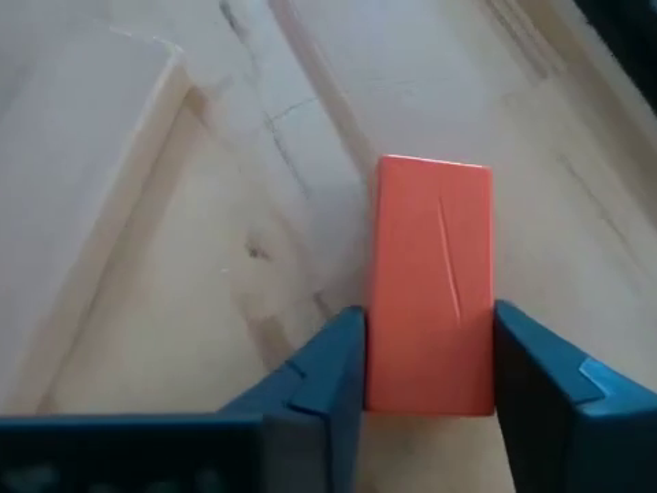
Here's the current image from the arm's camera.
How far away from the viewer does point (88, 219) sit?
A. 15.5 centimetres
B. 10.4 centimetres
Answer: B.
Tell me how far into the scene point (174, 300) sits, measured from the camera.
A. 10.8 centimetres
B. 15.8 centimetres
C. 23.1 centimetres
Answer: A.
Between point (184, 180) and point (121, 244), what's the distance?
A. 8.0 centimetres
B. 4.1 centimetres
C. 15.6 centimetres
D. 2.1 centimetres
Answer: D.
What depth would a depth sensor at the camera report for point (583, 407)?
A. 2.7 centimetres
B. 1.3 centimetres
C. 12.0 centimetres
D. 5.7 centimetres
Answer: D.
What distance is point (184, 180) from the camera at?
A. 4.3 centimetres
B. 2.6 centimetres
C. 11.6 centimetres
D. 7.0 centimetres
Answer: C.
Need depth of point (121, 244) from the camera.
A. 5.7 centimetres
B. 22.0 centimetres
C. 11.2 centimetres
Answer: C.
